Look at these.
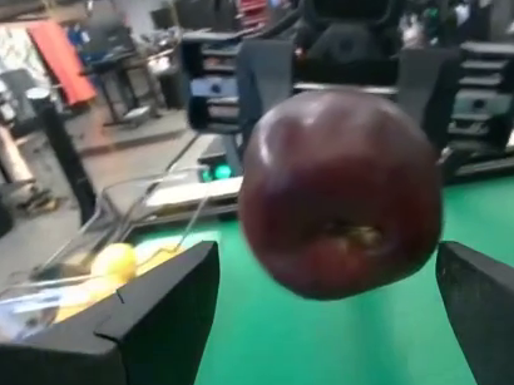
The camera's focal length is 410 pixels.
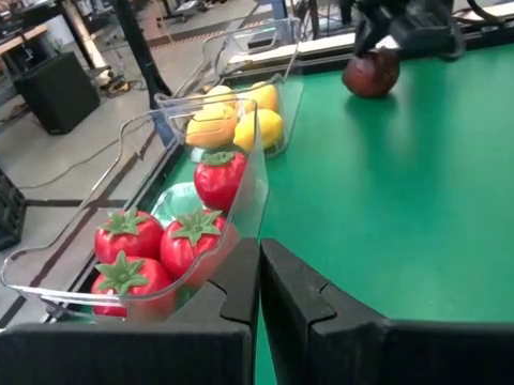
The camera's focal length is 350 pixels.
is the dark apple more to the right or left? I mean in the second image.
Right.
